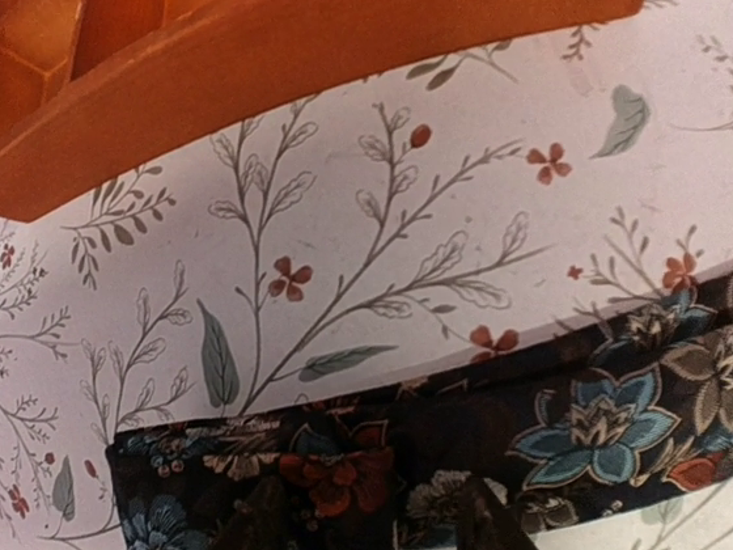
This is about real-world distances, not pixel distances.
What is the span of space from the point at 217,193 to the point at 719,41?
0.182m

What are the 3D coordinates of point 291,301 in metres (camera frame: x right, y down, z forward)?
(-0.022, 0.008, 0.132)

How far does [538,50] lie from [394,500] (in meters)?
0.134

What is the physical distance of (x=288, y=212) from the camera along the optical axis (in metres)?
0.136

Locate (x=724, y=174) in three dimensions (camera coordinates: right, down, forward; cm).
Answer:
(10.7, -3.0, 10.1)

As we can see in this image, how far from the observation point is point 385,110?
0.431ft

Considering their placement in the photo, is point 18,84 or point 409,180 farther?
point 18,84

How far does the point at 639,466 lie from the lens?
8.7 cm

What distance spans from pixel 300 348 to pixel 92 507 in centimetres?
12.3

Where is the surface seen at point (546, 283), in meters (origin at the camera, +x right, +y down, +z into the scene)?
(0.048, 0.002, 0.113)

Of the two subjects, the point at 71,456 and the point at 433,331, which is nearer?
the point at 433,331

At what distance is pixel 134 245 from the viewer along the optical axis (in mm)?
152

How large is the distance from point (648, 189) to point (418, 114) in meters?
0.072

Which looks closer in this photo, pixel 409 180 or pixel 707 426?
pixel 707 426

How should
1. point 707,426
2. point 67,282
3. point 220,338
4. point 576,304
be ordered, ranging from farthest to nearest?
point 67,282 > point 220,338 > point 576,304 > point 707,426

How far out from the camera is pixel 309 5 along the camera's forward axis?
97mm

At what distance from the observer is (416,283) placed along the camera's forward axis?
0.123 metres

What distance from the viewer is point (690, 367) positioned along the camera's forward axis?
8.7cm

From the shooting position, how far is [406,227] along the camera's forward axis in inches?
4.93

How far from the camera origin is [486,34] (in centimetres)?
12.0

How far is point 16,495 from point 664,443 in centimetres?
27.2

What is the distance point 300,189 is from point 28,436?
0.176m

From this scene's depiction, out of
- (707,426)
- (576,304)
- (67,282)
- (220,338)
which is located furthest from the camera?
(67,282)
